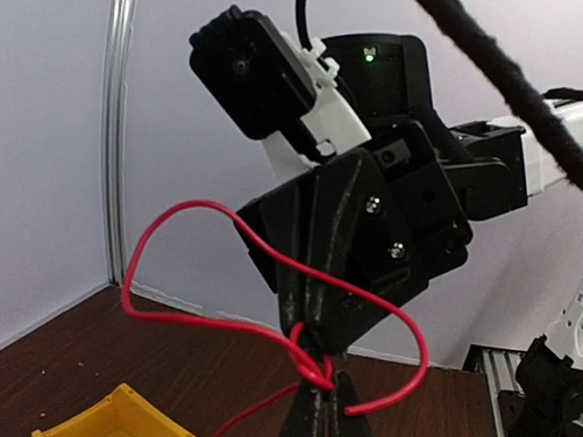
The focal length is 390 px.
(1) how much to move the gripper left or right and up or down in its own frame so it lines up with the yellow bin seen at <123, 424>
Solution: The gripper should go 23 cm left and 31 cm down.
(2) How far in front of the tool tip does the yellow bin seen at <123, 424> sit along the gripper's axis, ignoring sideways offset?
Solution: The yellow bin seen at <123, 424>: 14 cm.
